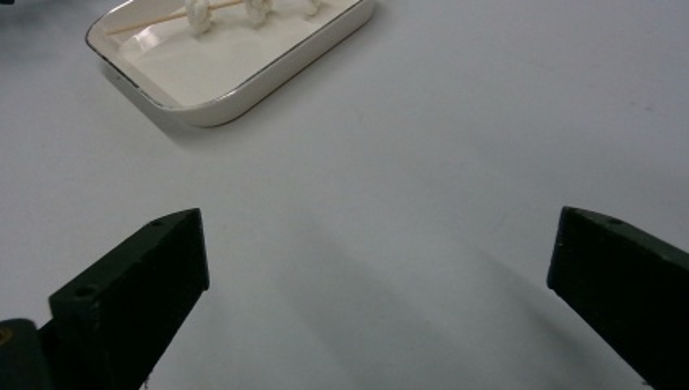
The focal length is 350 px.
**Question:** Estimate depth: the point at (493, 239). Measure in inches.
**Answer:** about 4.7 in

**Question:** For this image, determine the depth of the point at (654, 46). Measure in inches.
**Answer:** about 6.4 in

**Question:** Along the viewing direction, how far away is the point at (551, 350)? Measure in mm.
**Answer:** about 99 mm

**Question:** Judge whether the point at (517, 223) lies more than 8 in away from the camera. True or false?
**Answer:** false

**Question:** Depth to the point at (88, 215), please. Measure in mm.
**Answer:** about 157 mm

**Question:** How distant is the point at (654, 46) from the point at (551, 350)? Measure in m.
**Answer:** about 0.154 m

